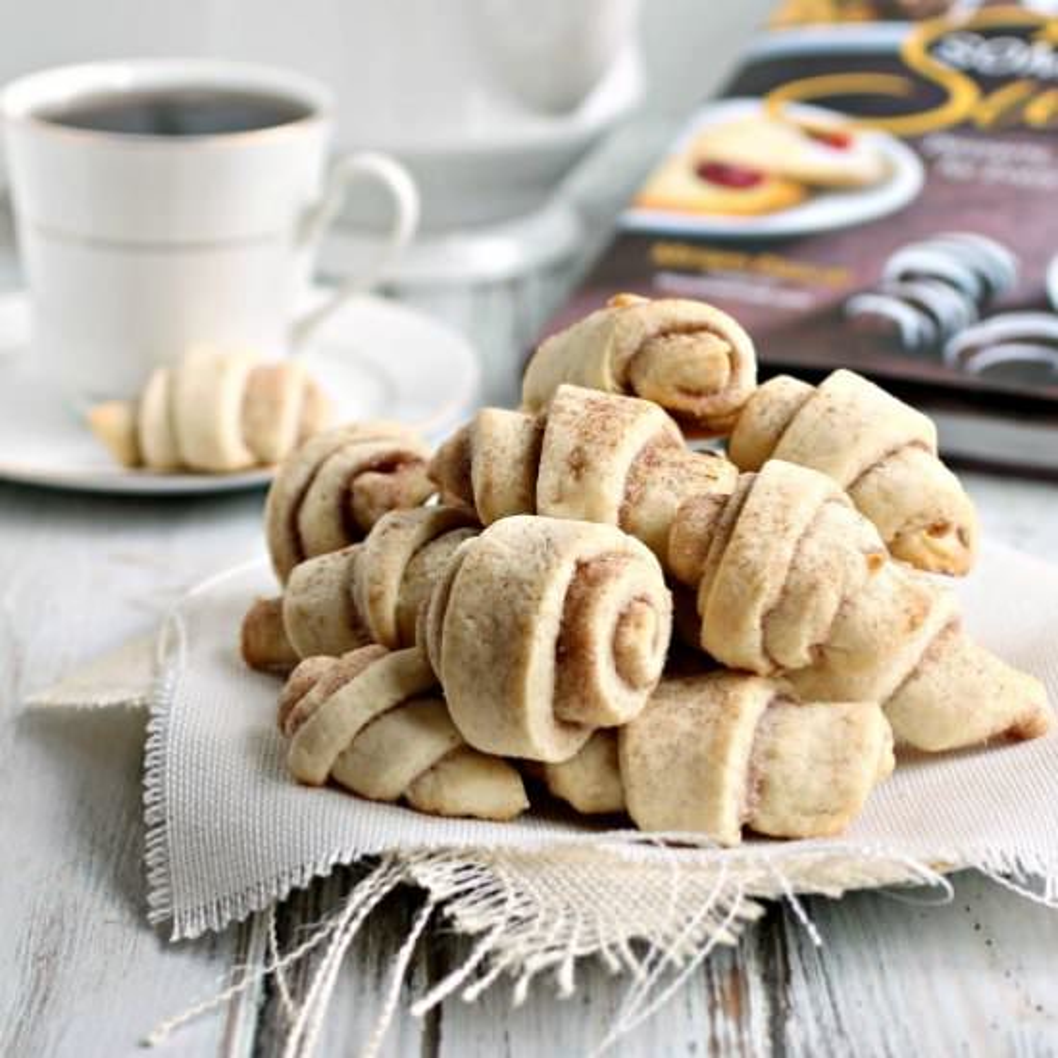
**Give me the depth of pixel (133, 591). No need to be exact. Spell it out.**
Sixty-seven centimetres

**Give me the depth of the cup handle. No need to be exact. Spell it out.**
Seventy-four centimetres

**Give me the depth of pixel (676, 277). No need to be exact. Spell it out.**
Seventy-eight centimetres

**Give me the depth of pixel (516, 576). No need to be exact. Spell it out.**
Fifty-three centimetres

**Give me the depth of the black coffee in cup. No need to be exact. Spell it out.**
Seventy-five centimetres

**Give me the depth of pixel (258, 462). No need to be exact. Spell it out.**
Seventy centimetres

